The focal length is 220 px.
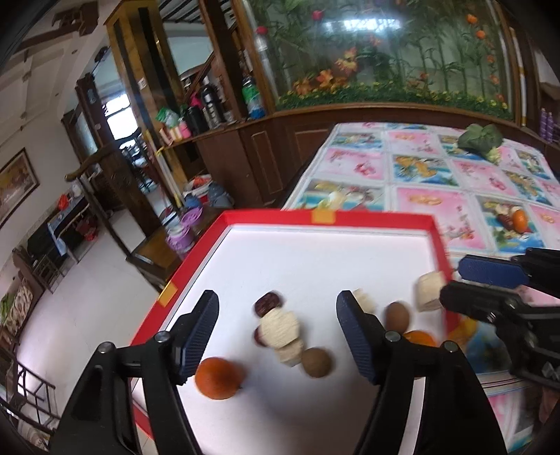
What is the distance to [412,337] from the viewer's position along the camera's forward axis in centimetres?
10.7

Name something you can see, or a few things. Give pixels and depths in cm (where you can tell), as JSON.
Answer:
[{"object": "flowered picture cloth", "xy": [419, 206], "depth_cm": 25.8}, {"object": "dark date", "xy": [268, 304]}, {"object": "leafy green vegetable", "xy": [481, 137]}]

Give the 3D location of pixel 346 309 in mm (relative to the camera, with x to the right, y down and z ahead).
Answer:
(34, 36, 99)

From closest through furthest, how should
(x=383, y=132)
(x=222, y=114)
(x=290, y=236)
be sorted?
1. (x=290, y=236)
2. (x=383, y=132)
3. (x=222, y=114)

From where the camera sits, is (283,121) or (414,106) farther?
(283,121)

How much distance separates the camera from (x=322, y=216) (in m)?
0.238

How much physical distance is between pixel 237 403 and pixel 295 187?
0.314 meters

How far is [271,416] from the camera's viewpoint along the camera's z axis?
11.3cm

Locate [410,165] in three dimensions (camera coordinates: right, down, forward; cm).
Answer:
(25.7, -13.8, 34.6)

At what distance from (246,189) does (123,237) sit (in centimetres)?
185.2

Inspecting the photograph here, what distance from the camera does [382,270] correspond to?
186 mm

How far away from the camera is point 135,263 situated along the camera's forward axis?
80.2cm

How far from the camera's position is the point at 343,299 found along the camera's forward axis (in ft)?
0.346

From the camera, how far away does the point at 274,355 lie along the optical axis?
151mm

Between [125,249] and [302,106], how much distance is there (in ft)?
4.327

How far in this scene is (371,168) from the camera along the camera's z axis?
1.195 feet

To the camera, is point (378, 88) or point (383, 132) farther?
point (378, 88)

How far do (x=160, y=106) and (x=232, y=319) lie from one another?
2.044 metres
